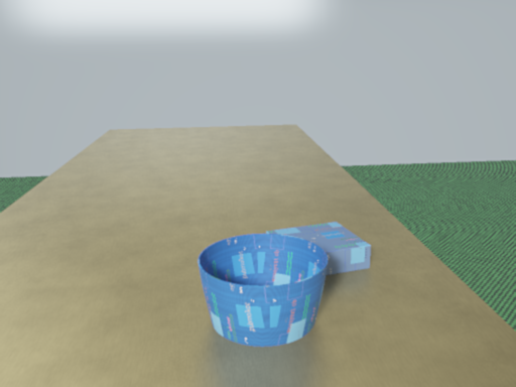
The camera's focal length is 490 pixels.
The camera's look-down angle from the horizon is 16 degrees.
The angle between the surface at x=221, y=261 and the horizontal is 82 degrees.
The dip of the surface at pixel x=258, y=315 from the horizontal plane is 81 degrees.
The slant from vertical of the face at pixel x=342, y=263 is 0 degrees.
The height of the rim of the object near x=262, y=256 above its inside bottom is 6.1 cm.
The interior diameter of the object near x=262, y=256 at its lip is 12.8 cm.
